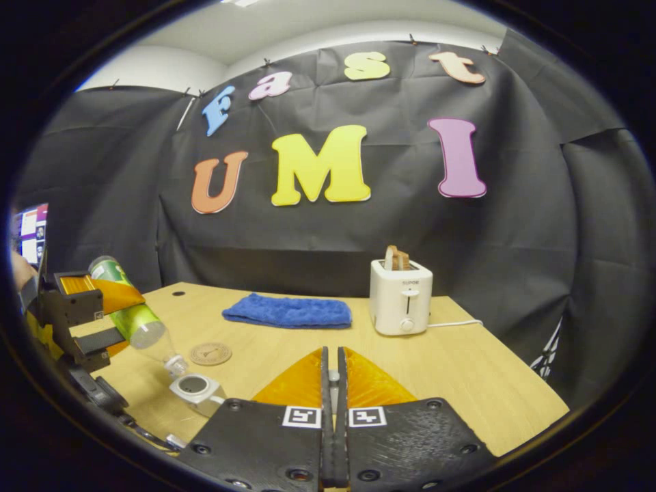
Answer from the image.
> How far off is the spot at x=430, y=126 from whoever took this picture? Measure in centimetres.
60.0
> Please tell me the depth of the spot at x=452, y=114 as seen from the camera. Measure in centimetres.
56.7
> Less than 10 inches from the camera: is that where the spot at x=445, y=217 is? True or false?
false
